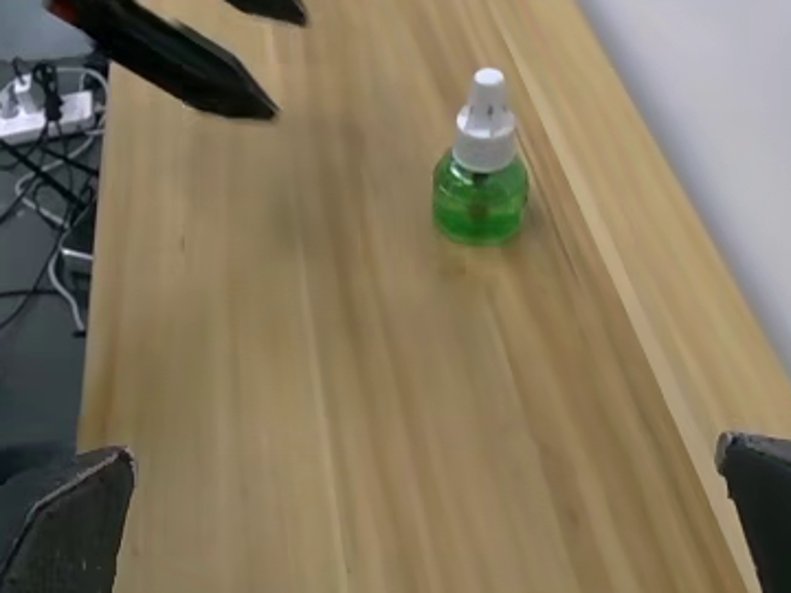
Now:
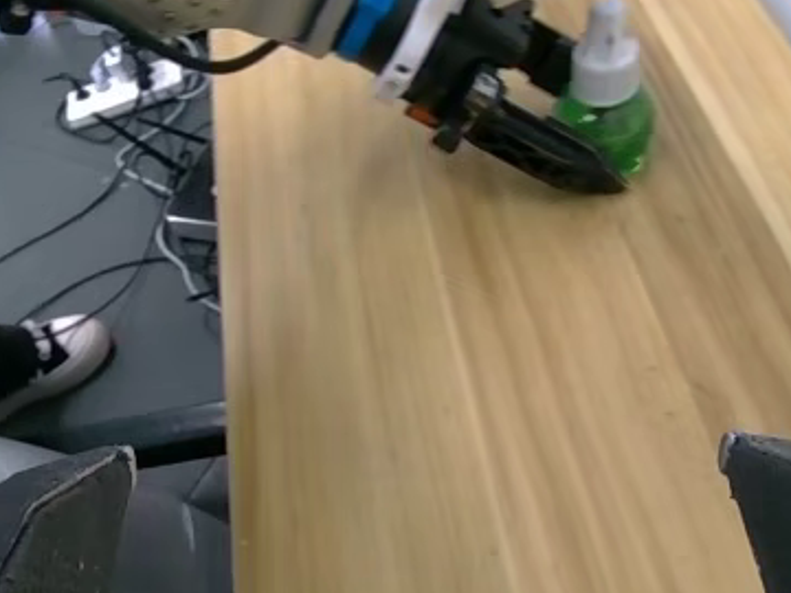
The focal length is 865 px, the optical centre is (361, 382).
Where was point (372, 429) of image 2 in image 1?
[225, 466]
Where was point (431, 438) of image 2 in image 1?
[284, 479]
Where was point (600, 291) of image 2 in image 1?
[462, 349]
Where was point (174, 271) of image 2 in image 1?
[63, 305]
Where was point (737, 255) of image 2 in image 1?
[591, 327]
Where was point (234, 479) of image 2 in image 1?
hidden
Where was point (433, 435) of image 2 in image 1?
[286, 477]
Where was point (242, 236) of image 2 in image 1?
[118, 264]
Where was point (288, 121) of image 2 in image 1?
[179, 159]
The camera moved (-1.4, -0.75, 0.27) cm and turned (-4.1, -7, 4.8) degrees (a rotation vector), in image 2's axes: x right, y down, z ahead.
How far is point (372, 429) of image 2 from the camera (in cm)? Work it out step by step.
Same point in image 1: (225, 466)
Lens distortion: small
With the camera's turn undone = (225, 466) rotated by (4.1, 7, -4.8) degrees = (337, 410)
Shift in x = 337 − 372 = -35 px
Pixels from centre = 337 − 361 = -24 px
Depth = (focal length × move right − pixels from centre × move ahead) / shift = (865 × (-1.4) − (-24) × 0.27) / (-35) = (-1211 − (-6.48)) / (-35) = -1204.52 / (-35) = 34.4 cm
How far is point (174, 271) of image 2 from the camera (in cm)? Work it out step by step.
Same point in image 1: (63, 305)
Lens distortion: small
With the camera's turn undone = (63, 305) rotated by (4.1, 7, -4.8) degrees = (167, 266)
Shift in x = 167 − 174 = -7 px, too small to triangulate
Depth ≈ 125.1 cm
